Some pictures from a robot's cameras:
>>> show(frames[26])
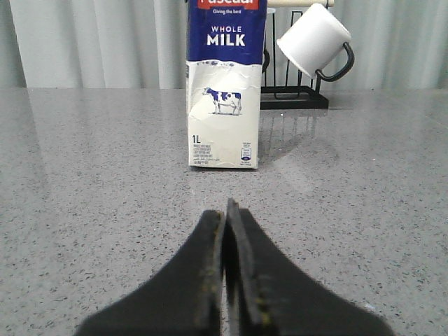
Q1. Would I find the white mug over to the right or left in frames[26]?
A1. right

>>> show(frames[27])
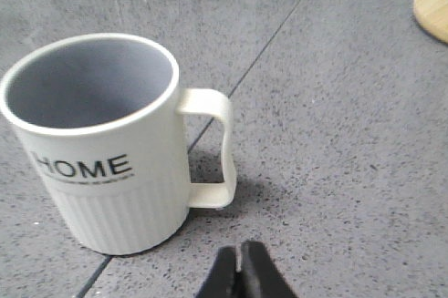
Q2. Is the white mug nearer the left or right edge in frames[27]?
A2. left

